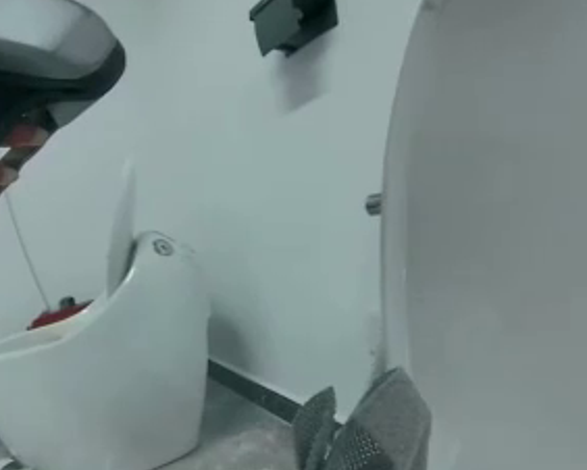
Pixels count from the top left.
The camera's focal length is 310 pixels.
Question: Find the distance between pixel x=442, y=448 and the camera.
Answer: Around 13.4 cm.

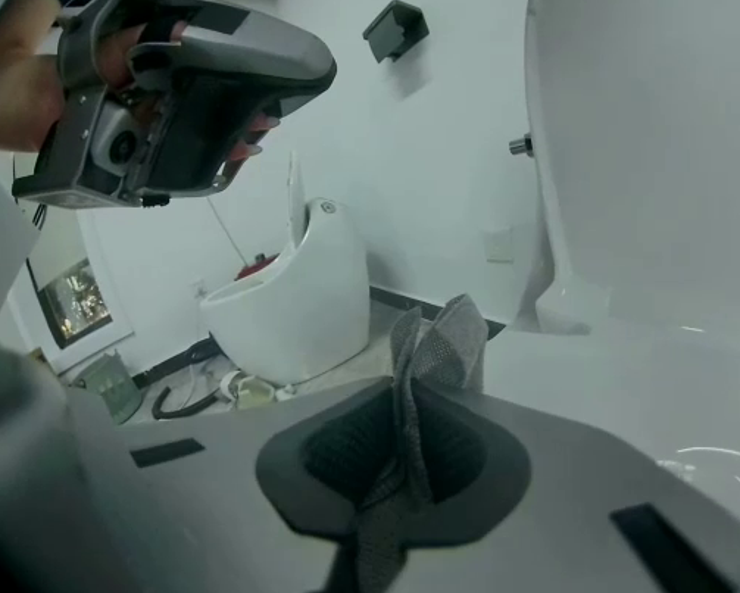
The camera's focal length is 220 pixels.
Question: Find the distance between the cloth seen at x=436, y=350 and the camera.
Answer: Around 10.7 cm.

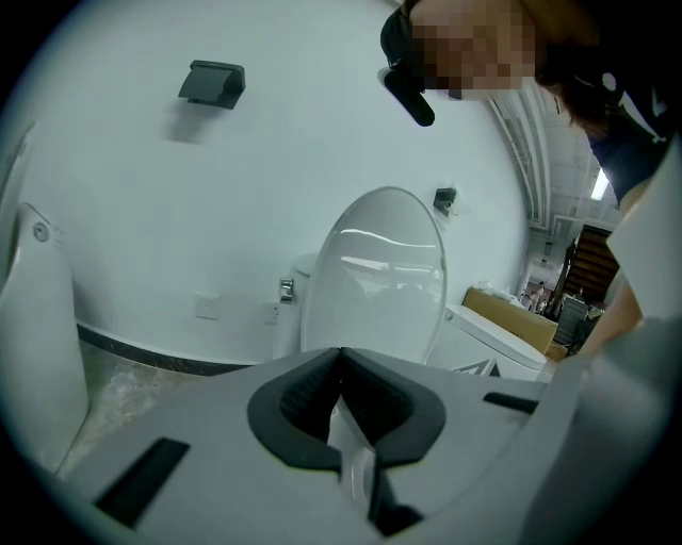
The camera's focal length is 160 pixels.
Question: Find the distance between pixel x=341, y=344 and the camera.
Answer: Around 29.2 cm.

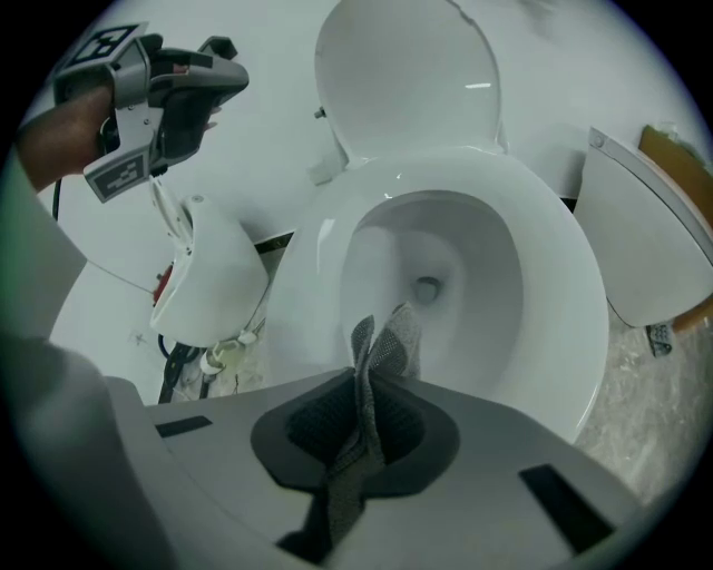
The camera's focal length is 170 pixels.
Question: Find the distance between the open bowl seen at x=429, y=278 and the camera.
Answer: Around 44.2 cm.

